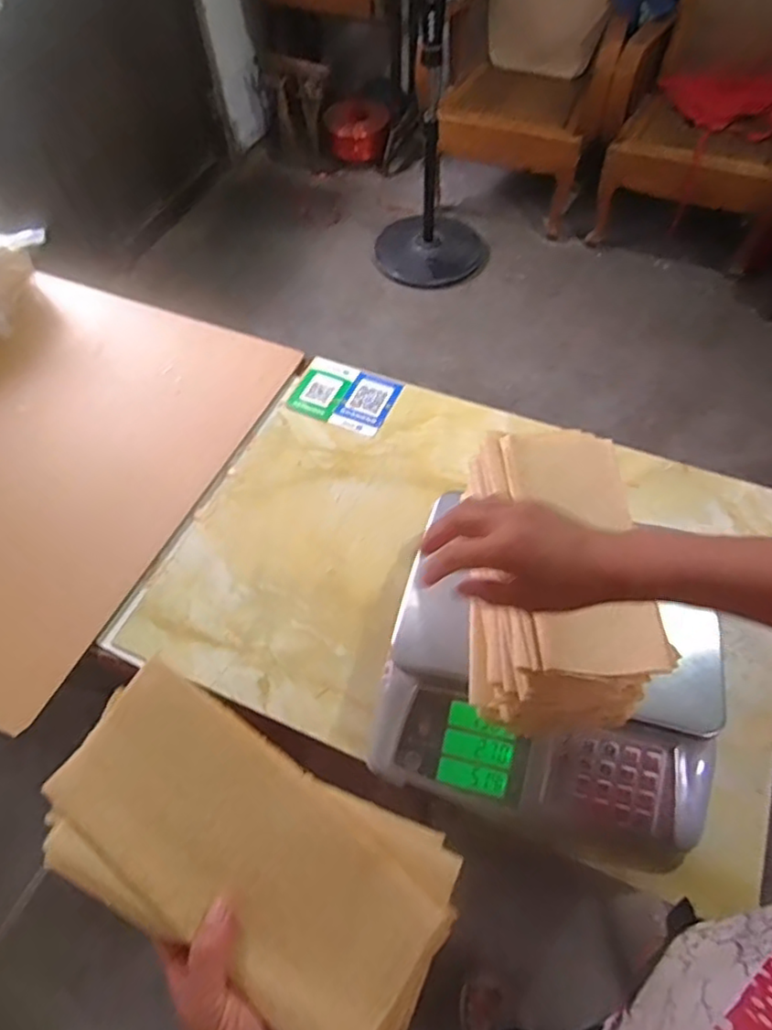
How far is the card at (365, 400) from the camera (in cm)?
103.0
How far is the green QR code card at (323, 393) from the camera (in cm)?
105.5
